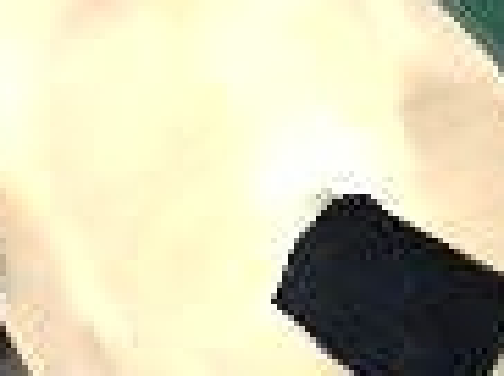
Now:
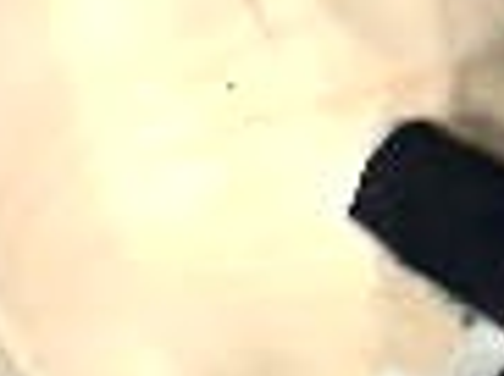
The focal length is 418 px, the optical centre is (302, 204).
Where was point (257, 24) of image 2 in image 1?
[357, 63]
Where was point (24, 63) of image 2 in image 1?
[164, 88]
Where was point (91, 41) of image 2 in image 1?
[230, 72]
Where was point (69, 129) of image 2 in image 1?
[205, 136]
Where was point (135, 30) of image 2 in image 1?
[268, 66]
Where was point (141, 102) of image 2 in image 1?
[270, 114]
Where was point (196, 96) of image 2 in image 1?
[314, 108]
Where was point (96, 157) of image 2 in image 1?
[228, 155]
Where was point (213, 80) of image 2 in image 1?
[326, 98]
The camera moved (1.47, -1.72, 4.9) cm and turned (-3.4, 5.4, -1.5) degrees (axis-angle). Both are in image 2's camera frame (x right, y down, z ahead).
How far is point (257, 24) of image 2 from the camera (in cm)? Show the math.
Same point in image 1: (357, 63)
Lens distortion: too large to triangulate
Estimated depth ≈ 7.4 cm
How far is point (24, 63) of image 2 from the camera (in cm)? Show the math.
Same point in image 1: (164, 88)
Lens distortion: too large to triangulate
Estimated depth ≈ 11.5 cm
